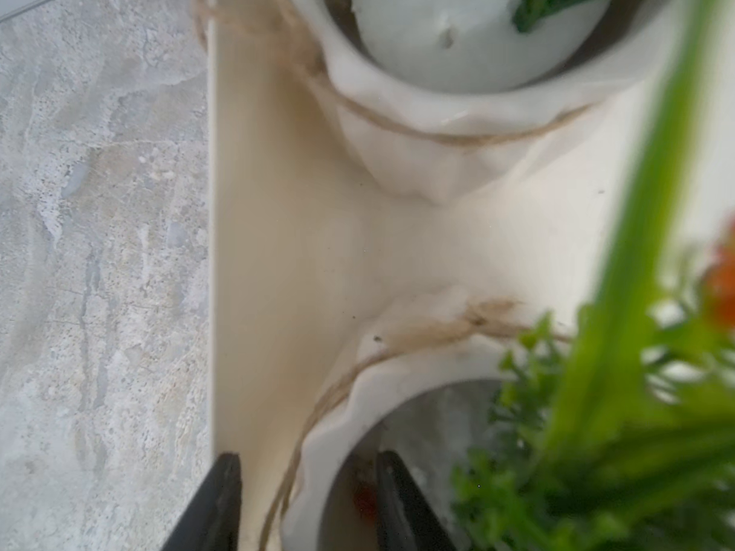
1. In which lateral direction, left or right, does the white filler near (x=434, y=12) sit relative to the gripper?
right
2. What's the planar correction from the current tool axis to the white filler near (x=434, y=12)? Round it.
3 centimetres right and 9 centimetres up
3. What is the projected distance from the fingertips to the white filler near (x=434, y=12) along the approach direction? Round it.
4 centimetres
